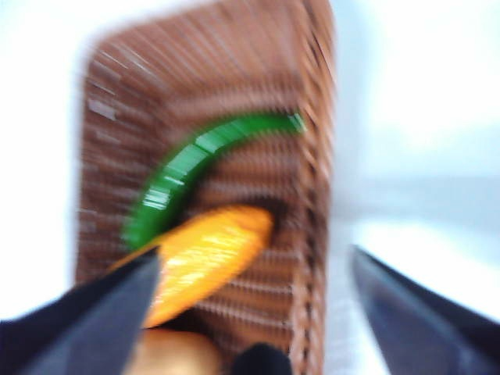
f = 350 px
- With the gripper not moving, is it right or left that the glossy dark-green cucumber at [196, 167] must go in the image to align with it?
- Right.
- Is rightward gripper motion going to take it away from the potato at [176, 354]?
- Yes.
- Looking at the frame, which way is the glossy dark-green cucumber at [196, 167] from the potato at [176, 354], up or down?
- Up.
